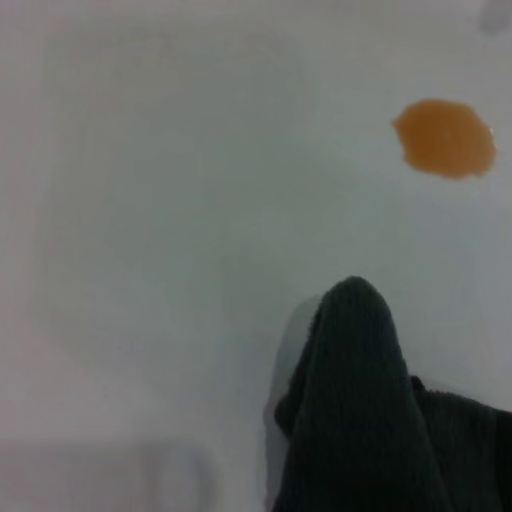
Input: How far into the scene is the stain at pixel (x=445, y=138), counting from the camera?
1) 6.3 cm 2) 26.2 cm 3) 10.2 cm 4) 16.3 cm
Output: 2
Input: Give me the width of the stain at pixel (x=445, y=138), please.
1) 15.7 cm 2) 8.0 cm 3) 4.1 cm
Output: 3
